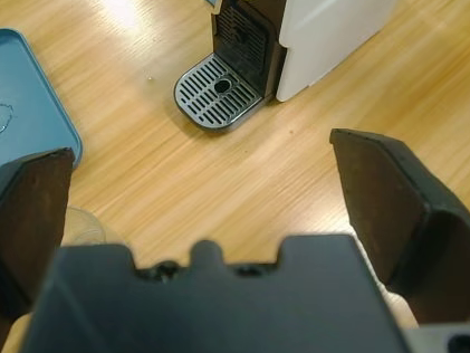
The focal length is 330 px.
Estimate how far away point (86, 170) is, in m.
0.369
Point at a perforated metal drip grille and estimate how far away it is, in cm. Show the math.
Pixel: (212, 95)
Edge pixels: (192, 118), (236, 73)
Size in the image = sqrt((236 - 192)^2 + (118 - 73)^2) = 63 px
True size: about 7.2 cm
Distance from the camera = focal length * true size / size in the image = 330 * 7.2 / 63 = 37.7 cm
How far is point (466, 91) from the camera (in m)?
0.375
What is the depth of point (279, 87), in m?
0.350
